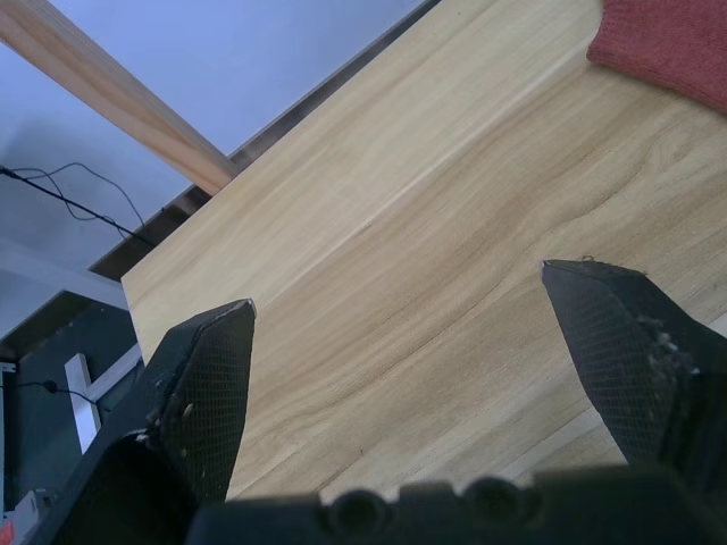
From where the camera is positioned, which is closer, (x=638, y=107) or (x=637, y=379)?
(x=637, y=379)

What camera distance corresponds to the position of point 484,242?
0.738 feet

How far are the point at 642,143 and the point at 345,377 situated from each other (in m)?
0.184

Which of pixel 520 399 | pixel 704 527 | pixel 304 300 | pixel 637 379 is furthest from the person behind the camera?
pixel 304 300

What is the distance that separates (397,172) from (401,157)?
1.1 cm

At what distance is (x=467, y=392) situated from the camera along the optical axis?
0.197 meters

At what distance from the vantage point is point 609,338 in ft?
0.251

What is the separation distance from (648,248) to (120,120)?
1.116 ft

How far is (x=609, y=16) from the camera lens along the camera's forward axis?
0.244m

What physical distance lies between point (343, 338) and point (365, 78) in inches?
7.57

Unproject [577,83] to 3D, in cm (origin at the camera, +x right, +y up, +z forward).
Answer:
(11.6, 10.2, 24.3)

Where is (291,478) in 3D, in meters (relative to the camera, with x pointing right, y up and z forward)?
(-0.037, -0.102, 0.216)

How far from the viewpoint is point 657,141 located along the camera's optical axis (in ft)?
0.689

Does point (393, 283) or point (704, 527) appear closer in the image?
point (704, 527)

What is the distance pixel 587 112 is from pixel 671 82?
37mm

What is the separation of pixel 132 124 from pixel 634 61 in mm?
321

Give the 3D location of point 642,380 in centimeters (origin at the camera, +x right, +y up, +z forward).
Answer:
(4.2, -1.7, 6.8)

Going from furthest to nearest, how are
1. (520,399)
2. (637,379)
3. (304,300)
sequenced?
(304,300)
(520,399)
(637,379)

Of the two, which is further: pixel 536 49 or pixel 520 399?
pixel 536 49

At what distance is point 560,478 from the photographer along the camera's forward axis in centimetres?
5.3

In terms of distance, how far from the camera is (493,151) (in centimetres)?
24.7

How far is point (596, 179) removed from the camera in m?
0.214

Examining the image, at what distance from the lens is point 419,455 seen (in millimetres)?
195
